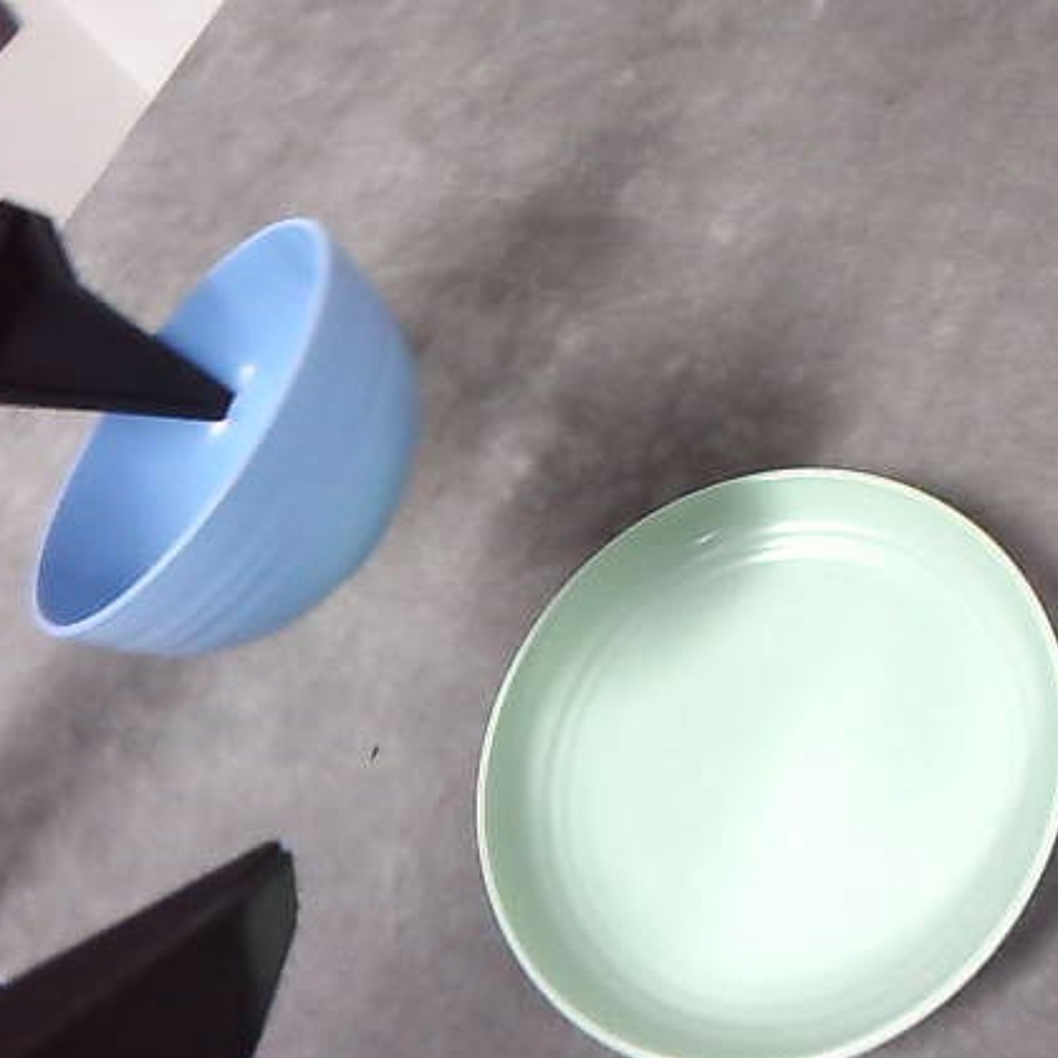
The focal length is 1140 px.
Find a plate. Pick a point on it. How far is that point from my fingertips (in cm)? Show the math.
Where the fingertips would meet: pixel (711, 876), depth ≈ 12.3 cm
Plate: pixel (773, 771), depth ≈ 37.3 cm
Forward = object depth - fingertip depth = 37.3 - 12.3 = 25.0 cm
Right of the fingertips ≈ 2.3 cm
Down from the fingertips ≈ 2.6 cm
Distance = √(forward² + right² + down²) = √(25.0² + 2.3² + 2.6²) = 25.2 cm
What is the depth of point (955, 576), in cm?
36.4
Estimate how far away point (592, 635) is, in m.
0.41
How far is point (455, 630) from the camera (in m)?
0.46
